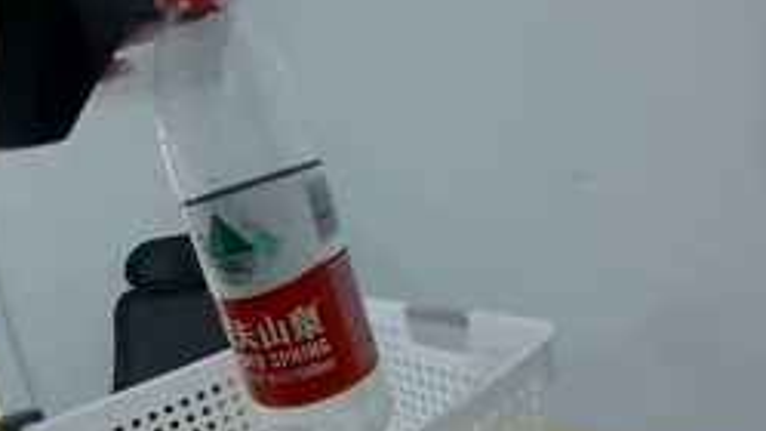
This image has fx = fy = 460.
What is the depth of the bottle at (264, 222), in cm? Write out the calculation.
True size ≈ 5.4 cm
Edge pixels: (194, 249), (330, 198)
Size in the image = √((330 − 194)² + (249 − 198)²) = 145 px
Distance = focal length × true size ÷ size in the image = 460 × 5.4 ÷ 145 = 17.1 cm
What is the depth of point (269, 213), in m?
0.163
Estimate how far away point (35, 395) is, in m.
1.283
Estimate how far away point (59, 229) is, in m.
1.387
